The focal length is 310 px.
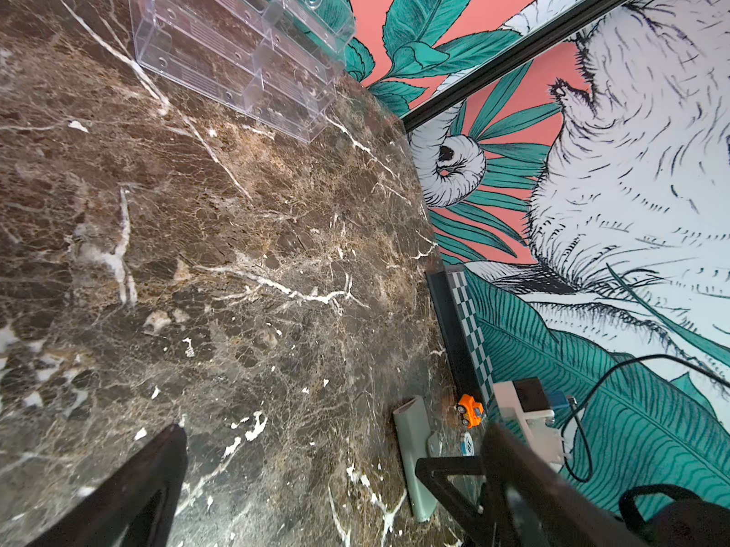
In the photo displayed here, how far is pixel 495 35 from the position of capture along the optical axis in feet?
2.105

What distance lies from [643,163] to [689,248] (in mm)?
155

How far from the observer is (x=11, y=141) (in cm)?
13.8

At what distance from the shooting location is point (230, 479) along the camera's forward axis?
7.70 inches

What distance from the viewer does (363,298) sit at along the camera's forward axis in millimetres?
391

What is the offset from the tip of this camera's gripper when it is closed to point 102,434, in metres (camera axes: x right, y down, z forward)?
(-0.123, 0.029, 0.050)

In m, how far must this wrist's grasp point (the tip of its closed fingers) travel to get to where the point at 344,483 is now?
0.226

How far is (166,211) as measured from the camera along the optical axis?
20.1 centimetres

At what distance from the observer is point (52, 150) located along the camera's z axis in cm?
15.3

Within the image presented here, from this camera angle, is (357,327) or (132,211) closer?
(132,211)

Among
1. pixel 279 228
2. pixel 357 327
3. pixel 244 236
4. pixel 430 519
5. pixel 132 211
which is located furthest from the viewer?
pixel 430 519

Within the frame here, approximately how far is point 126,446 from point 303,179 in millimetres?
277

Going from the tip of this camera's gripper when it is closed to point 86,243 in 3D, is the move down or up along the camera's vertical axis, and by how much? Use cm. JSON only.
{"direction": "up", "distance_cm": 6.4}

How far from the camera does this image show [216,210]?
0.236 metres

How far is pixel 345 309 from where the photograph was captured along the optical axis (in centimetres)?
35.2

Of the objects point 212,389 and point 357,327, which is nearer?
point 212,389

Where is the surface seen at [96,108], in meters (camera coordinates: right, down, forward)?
(-0.174, -0.100, 0.177)

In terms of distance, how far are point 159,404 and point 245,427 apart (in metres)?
0.063

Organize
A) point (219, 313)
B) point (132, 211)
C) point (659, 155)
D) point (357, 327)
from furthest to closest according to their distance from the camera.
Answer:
point (659, 155), point (357, 327), point (219, 313), point (132, 211)

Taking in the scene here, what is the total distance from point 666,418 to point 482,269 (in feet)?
1.246

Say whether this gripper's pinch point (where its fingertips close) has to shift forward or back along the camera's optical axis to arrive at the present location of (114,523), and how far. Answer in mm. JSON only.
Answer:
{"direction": "back", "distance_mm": 34}

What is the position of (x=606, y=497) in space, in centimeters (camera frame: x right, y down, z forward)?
(45.2, 39.6, 65.5)

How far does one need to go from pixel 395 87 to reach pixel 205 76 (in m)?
0.528

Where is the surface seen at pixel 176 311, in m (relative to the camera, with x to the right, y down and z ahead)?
(-0.125, 0.023, 0.191)

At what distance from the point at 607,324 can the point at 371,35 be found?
666 millimetres

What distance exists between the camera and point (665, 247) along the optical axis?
0.599m

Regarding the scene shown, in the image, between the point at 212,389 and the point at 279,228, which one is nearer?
the point at 212,389
